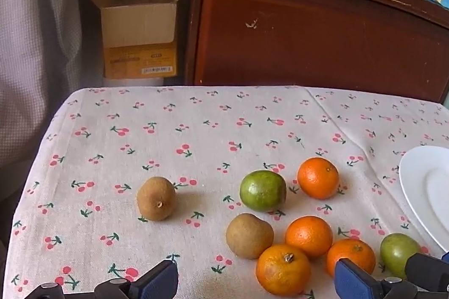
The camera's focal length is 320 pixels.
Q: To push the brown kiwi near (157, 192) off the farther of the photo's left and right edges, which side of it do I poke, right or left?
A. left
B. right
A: A. left
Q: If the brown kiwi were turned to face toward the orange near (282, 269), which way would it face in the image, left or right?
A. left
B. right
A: B. right
